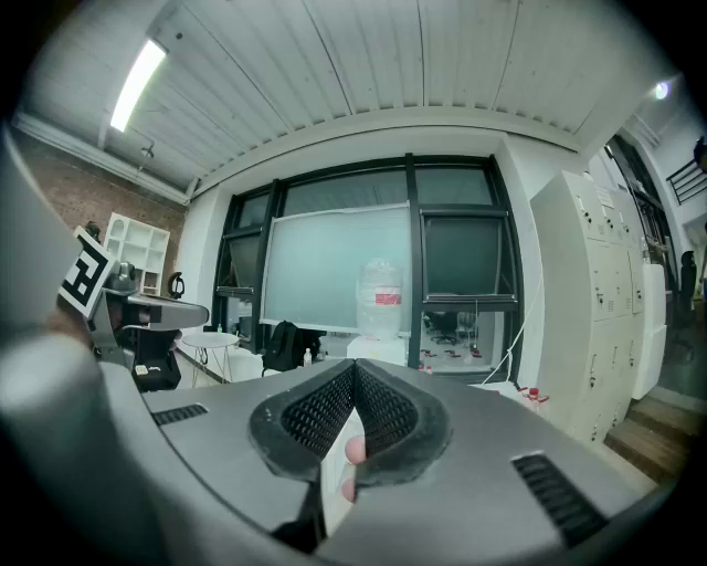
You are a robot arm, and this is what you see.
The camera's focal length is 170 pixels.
Question: Depth of the bottle at (380, 297) from the viewer?
Answer: 0.87 m

Question: Depth reading at pixel (284, 238)?
Answer: 1.87 m

Question: From the camera, how far is pixel (287, 159)?
Answer: 1.65 m

Question: Between pixel (264, 210) and pixel (299, 356), which is nearer the lens?
Answer: pixel (299, 356)

Question: the depth at pixel (322, 342)?
Answer: 1.68 m

